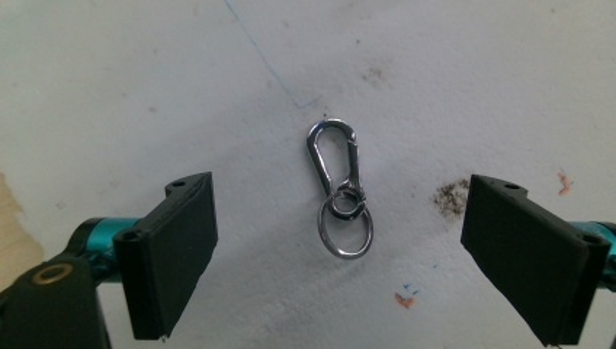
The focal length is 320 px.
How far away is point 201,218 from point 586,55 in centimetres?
20.6

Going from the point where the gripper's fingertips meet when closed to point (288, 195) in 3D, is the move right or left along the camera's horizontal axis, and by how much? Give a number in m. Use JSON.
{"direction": "left", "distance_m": 0.019}

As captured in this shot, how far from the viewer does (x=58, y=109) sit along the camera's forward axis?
0.493ft

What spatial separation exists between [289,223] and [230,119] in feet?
0.19

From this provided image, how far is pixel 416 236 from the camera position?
0.15 m

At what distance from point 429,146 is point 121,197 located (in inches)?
5.86

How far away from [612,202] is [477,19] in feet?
0.37

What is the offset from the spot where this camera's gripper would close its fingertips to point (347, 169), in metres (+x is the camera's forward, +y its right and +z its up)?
(0.038, 0.009, 0.010)

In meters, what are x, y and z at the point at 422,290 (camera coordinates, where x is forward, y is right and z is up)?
(0.145, 0.053, -0.053)

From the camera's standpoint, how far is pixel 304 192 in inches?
5.89

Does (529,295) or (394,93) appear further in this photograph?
(394,93)

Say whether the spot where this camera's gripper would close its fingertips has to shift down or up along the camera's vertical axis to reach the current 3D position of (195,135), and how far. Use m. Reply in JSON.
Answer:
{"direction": "up", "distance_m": 0.026}

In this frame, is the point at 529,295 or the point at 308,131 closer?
the point at 529,295

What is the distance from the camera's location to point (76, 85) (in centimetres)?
15.2

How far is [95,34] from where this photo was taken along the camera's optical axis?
15.6cm

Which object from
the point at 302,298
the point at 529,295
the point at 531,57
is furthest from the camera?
the point at 531,57

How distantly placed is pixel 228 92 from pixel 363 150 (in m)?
0.07

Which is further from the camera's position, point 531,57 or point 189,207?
point 531,57

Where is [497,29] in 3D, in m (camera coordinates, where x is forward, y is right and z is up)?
(0.165, 0.100, 0.076)

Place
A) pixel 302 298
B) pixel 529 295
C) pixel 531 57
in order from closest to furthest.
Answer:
pixel 529 295 → pixel 302 298 → pixel 531 57

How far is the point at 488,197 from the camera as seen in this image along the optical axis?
0.291ft

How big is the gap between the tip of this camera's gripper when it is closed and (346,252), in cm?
4.4

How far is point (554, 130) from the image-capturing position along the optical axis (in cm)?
15.8

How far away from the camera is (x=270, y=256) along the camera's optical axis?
0.474 ft

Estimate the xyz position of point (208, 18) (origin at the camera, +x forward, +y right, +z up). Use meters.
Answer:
(0.159, -0.051, 0.079)

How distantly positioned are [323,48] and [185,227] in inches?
4.63

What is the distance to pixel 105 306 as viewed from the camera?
13.9cm
